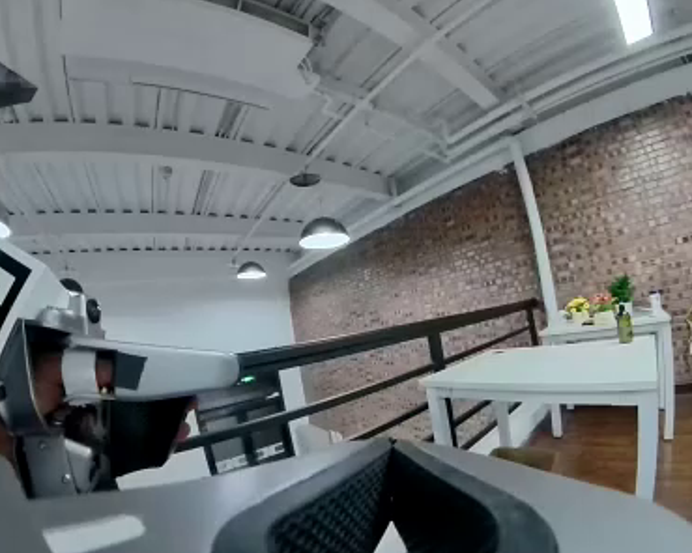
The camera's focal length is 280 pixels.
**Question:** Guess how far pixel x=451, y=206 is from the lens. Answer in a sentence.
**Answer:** The photo places pixel x=451, y=206 at a depth of 3.10 m.

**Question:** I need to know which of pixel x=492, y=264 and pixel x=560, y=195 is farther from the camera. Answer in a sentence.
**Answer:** Of the two, pixel x=492, y=264 and pixel x=560, y=195, the farther is pixel x=492, y=264.

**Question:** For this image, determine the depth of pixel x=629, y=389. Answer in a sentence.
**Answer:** From the lens, pixel x=629, y=389 is about 0.43 m away.

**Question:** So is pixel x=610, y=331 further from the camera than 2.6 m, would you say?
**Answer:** no

